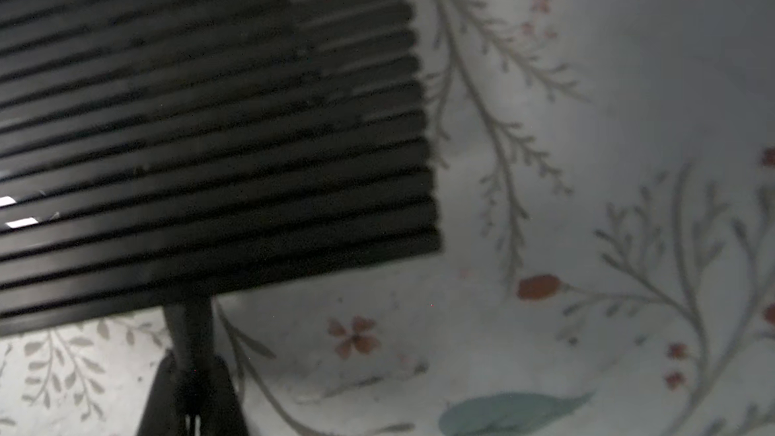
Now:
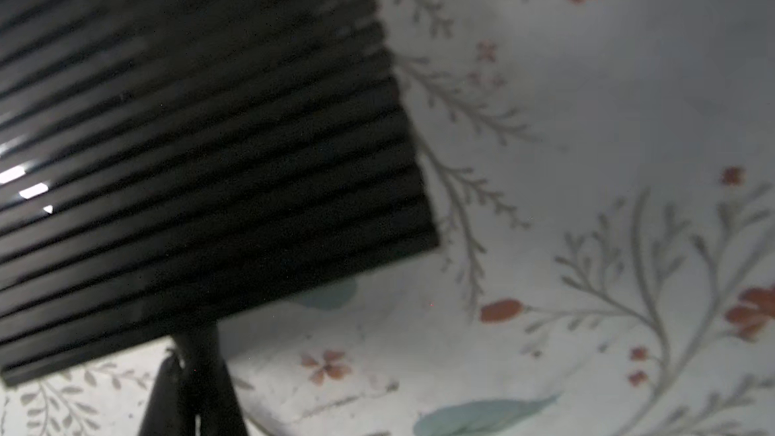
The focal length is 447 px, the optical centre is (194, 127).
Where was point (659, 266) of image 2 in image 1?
[699, 250]
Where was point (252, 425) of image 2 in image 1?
[265, 409]
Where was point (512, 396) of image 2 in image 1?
[544, 390]
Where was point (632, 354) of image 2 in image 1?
[670, 350]
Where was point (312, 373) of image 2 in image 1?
[338, 344]
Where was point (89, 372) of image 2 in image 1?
[103, 322]
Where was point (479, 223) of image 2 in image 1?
[523, 184]
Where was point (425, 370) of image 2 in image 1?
[456, 351]
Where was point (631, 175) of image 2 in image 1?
[674, 147]
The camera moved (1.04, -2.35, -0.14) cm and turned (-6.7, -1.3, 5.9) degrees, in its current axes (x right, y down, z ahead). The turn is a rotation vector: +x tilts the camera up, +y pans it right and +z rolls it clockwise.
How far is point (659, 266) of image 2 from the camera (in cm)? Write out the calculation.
Match in image 1: (699, 250)
Lens distortion: small, but non-square pixels can throw off triangulation
Estimated depth ≈ 8.7 cm
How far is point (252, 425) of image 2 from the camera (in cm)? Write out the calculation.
Match in image 1: (265, 409)
Lens distortion: small, but non-square pixels can throw off triangulation
Estimated depth ≈ 10.8 cm
